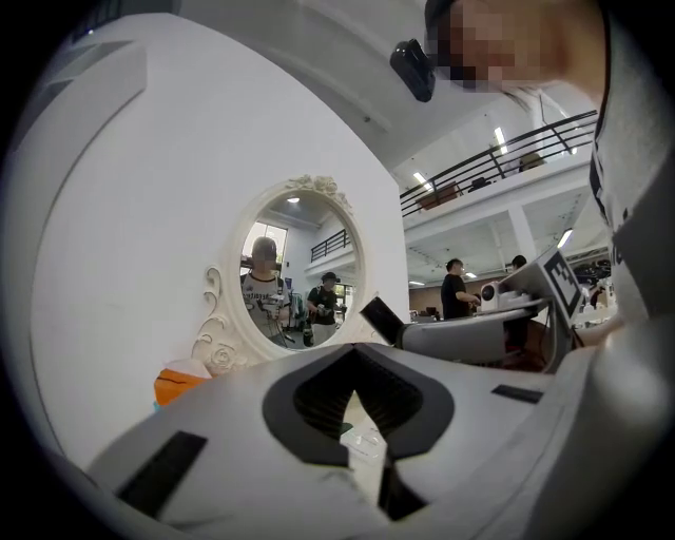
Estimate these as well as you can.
depth of the point at x=360, y=257: 67 centimetres
depth of the point at x=397, y=299: 81 centimetres
depth of the point at x=373, y=189: 88 centimetres
depth of the point at x=409, y=149: 285 centimetres
depth of the point at x=222, y=192: 40 centimetres
depth of the point at x=284, y=130: 55 centimetres
the point at x=239, y=293 observed depth: 39 centimetres
